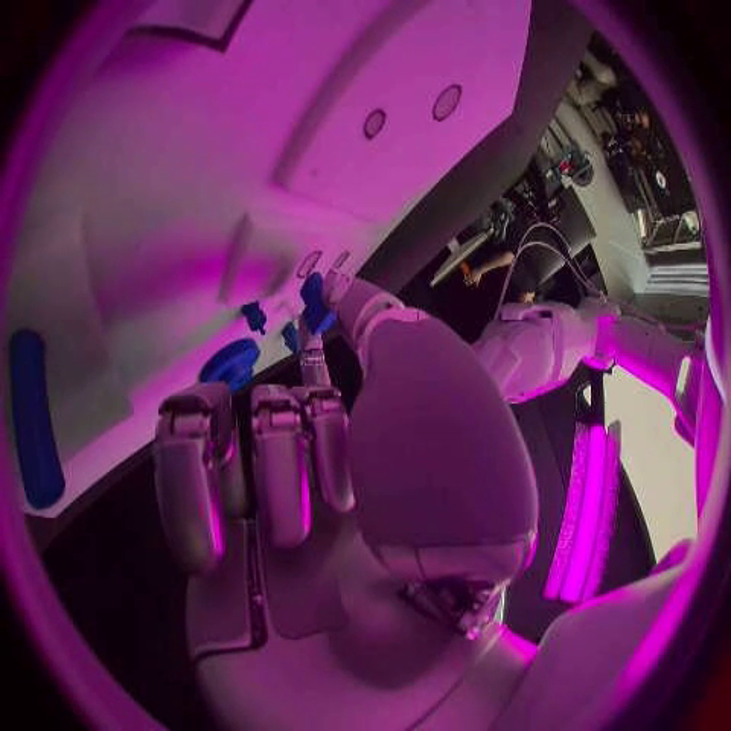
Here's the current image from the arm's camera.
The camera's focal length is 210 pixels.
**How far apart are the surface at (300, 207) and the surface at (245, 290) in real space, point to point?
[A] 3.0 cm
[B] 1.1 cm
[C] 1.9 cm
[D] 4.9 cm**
[D]

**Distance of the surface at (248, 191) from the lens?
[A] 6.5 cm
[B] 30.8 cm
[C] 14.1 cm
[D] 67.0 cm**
[A]

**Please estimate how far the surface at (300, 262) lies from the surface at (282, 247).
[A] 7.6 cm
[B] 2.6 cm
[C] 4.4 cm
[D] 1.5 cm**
[B]

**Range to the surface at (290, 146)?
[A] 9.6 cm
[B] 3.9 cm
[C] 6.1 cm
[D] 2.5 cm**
[C]

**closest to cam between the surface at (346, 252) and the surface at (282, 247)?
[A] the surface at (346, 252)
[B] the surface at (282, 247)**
[B]

